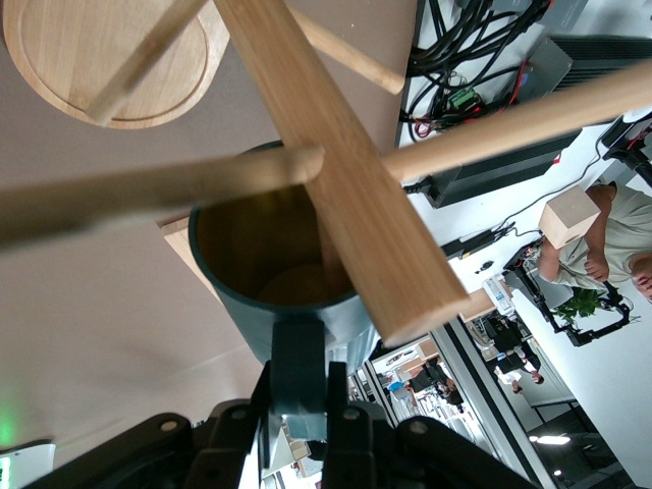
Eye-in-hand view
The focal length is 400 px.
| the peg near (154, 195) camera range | 7.6 centimetres |
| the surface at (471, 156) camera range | 10.2 centimetres |
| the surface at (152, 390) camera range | 103.4 centimetres |
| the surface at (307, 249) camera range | 22.5 centimetres |
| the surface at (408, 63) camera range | 42.4 centimetres |
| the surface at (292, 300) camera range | 22.3 centimetres |
